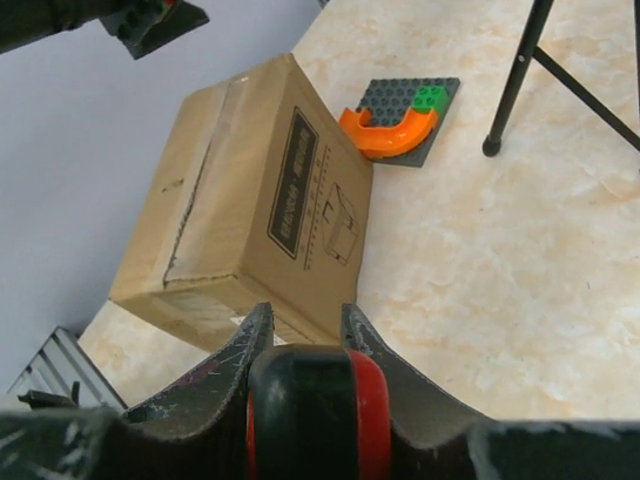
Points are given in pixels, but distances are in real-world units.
How far does the point at column 96, row 208 sit from the point at column 628, row 52?
about 0.722 meters
Estimate the distance from the camera to the point at column 605, row 191.
about 0.460 meters
Camera-to-point at column 202, row 132 range?
about 0.499 meters
Which is at a greater distance from the camera, the point at column 96, row 208 or the point at column 585, row 462?
the point at column 96, row 208
Which sits further from the lens, the point at column 65, row 373 or the point at column 628, row 52?
the point at column 65, row 373
how far is the point at column 202, row 132 from the point at column 65, row 373 in real life
about 0.452 meters
In this photo, does the point at column 385, row 324 lie less than 0.23 meters from the point the shot was taken from? True or false?
false
Work out how far the point at column 605, row 191 is from the point at column 385, row 324.
about 0.239 meters
